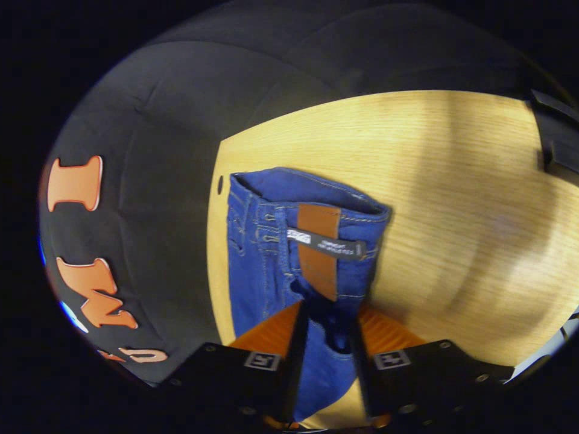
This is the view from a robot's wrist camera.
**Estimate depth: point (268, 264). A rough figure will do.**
20cm

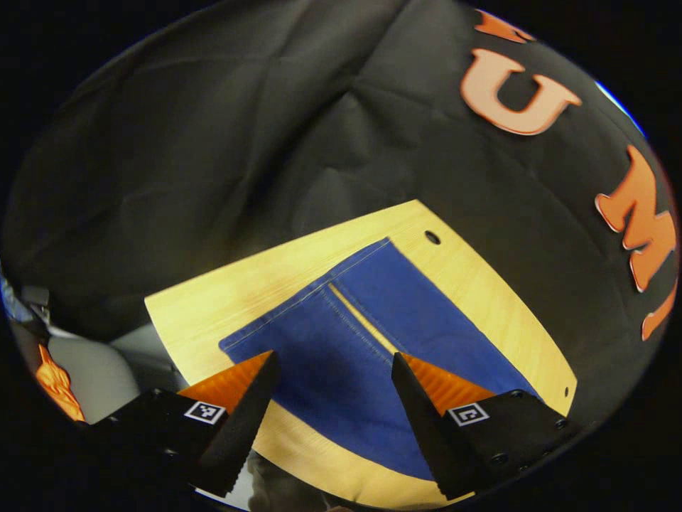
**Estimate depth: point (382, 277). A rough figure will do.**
41cm

